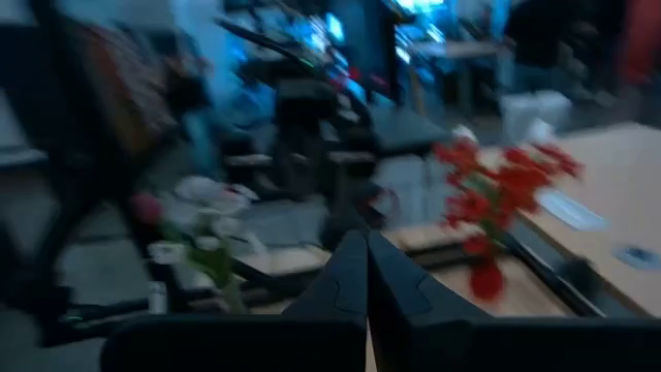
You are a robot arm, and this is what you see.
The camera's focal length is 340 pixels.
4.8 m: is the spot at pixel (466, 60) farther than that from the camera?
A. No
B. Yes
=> A
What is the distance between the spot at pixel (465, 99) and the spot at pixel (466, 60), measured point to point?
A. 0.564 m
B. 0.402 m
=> B
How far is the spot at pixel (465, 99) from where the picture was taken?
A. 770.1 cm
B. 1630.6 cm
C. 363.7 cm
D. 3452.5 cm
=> C
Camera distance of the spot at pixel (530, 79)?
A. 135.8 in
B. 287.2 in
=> A
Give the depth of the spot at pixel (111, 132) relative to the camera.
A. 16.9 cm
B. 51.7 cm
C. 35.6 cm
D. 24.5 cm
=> B
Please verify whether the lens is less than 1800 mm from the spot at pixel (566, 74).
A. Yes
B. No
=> B
